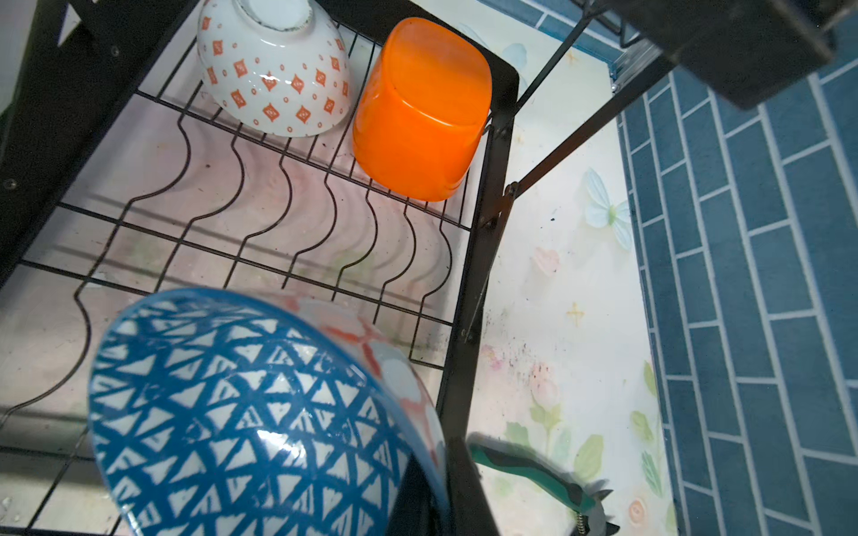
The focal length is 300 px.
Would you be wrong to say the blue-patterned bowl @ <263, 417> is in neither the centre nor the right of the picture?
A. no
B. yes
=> A. no
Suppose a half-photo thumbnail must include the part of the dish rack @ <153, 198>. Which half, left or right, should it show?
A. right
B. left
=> B. left
